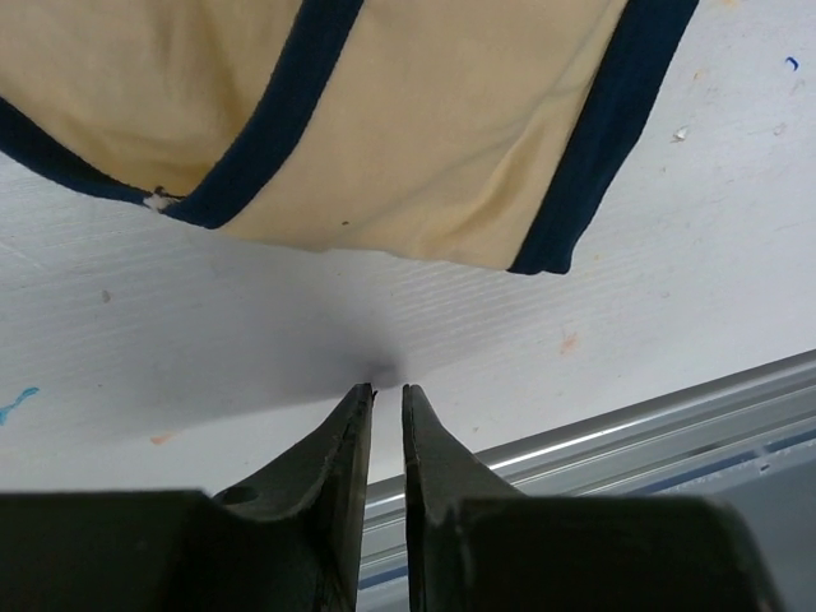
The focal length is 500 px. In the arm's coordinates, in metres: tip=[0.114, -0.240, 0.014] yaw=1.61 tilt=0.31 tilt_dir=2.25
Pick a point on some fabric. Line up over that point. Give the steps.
Fabric: at (412, 128)
Where the gripper would land: (384, 377)
Gap right in the image ≈ 0.007 m
Gap up in the image ≈ 0.077 m
Image right, in the arm's axes = (cos(yaw), sin(yaw)) = (cos(1.61), sin(1.61)) = (-0.039, 0.999)
Image up, in the arm's axes = (-sin(yaw), cos(yaw)) = (-0.999, -0.039)
Move = gap right · image right + gap up · image up = 0.007 · (-0.039, 0.999) + 0.077 · (-0.999, -0.039) = (-0.077, 0.004) m
Target = tip + move = (0.114, -0.240) + (-0.077, 0.004) = (0.037, -0.236) m
Length of the move = √((-0.077)² + 0.004²) = 0.077 m
Lined up before moving (within 0.02 m)? 0.077 ≥ 0.02, so no
